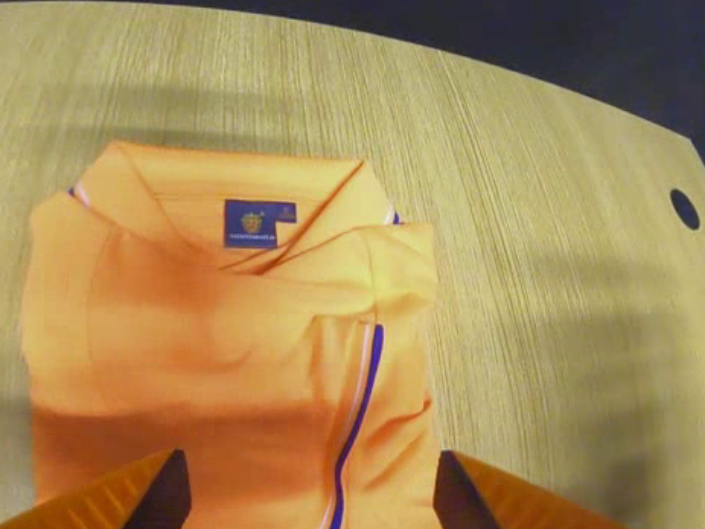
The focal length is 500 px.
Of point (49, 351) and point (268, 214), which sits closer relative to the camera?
point (49, 351)

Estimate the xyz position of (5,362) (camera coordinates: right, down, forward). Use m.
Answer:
(-0.165, 0.054, 0.186)

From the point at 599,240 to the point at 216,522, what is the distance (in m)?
0.356

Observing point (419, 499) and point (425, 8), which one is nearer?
point (419, 499)

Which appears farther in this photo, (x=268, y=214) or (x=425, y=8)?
(x=425, y=8)

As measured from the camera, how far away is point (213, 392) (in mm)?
210

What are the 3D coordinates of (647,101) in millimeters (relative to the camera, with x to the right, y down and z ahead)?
(355, -217, 472)

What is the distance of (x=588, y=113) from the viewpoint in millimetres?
462

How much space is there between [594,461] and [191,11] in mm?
484

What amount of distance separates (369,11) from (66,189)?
0.283 meters

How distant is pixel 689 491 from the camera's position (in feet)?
0.956

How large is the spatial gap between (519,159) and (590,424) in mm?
238

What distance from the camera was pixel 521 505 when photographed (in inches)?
4.40

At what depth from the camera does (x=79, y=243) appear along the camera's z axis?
0.214 m

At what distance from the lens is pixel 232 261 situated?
0.249 metres

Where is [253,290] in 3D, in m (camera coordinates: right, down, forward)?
(-0.049, 0.015, 0.236)

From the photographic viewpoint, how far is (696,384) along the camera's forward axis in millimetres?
341

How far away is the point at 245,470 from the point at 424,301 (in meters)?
0.140

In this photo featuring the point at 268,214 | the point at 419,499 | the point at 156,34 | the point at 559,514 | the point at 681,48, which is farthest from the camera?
the point at 681,48

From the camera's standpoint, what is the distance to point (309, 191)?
281 millimetres

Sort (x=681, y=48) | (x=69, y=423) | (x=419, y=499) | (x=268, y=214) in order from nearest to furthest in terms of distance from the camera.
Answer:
(x=69, y=423), (x=419, y=499), (x=268, y=214), (x=681, y=48)

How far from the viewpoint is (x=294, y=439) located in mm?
211

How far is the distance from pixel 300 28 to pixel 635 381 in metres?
0.414
